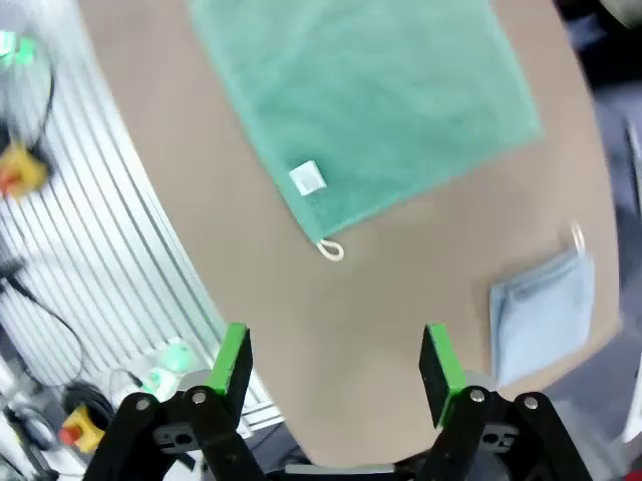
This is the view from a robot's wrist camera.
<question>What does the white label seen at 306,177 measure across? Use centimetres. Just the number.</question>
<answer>3.0</answer>
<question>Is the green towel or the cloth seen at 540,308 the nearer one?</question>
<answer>green towel</answer>
